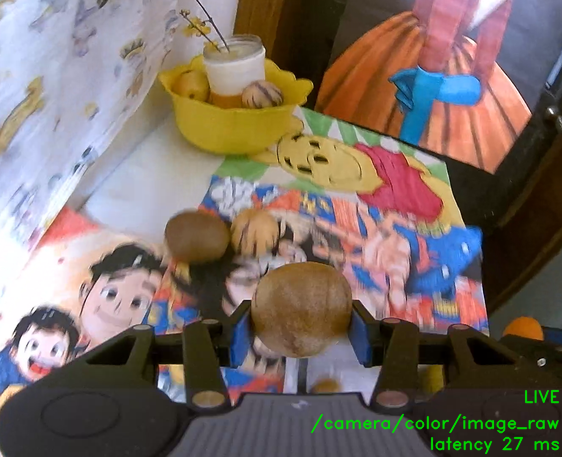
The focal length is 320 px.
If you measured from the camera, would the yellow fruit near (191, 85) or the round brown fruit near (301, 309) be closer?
The round brown fruit

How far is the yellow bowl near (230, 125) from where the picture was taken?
~371 millimeters

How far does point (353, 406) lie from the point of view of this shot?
~55 millimeters

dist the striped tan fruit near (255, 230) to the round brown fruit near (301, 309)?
~182 millimeters

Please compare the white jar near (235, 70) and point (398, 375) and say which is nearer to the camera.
Point (398, 375)

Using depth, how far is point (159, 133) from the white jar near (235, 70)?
~170 millimeters

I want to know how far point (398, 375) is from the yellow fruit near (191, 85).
~418 millimeters

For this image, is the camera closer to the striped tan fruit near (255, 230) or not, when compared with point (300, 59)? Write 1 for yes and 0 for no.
1

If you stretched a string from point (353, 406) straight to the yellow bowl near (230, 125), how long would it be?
~364 millimeters

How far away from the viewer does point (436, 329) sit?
~299 millimeters

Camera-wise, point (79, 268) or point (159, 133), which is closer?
Point (79, 268)

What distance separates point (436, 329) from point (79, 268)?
~384 millimeters

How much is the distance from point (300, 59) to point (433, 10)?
~352 millimeters

